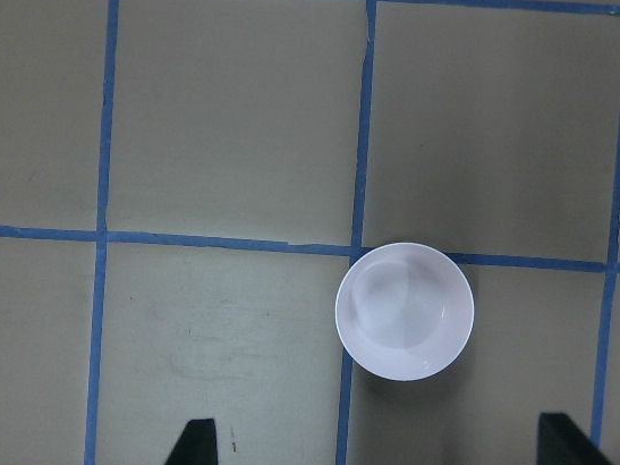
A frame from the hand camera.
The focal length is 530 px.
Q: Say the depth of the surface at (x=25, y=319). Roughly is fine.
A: approximately 524 mm
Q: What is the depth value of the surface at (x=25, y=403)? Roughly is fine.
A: approximately 527 mm
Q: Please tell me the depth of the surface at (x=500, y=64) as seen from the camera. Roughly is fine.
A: approximately 482 mm
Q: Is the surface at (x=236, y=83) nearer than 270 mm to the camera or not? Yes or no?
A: no
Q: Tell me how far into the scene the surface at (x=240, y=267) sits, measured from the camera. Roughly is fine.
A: approximately 508 mm
